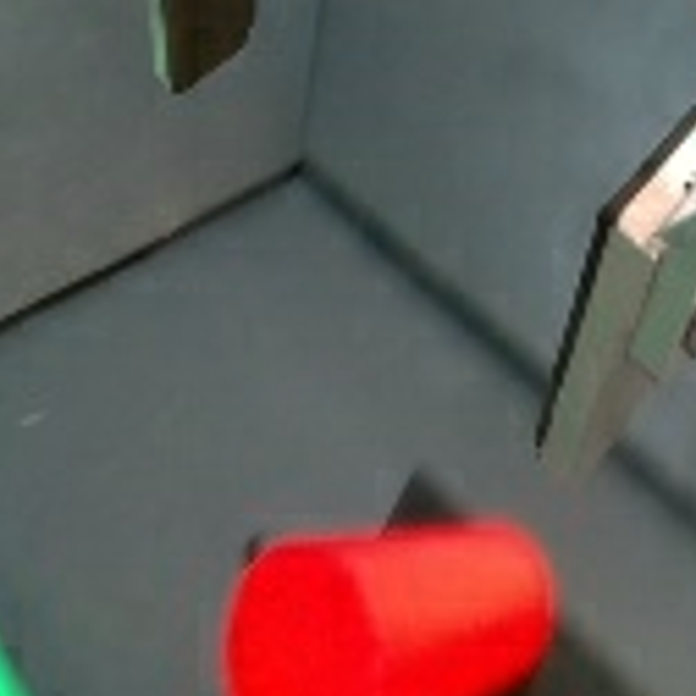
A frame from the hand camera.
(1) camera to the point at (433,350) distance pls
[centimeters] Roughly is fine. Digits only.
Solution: 49
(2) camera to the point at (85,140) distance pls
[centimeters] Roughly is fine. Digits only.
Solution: 48
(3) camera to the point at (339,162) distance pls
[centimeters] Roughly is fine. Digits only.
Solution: 56
